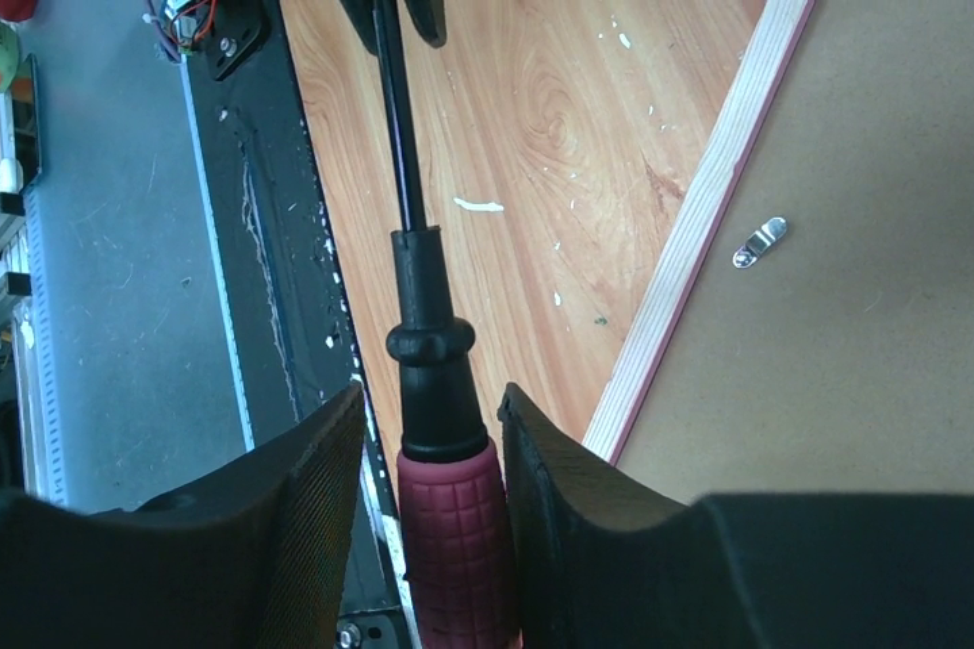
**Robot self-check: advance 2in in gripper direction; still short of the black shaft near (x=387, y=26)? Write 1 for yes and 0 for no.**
0

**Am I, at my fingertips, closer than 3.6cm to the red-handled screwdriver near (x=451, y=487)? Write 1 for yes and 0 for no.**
0

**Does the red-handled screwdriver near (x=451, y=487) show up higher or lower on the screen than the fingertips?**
lower

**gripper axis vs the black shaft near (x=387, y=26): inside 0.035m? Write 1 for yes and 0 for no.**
0

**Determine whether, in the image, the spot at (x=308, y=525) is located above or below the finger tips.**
below

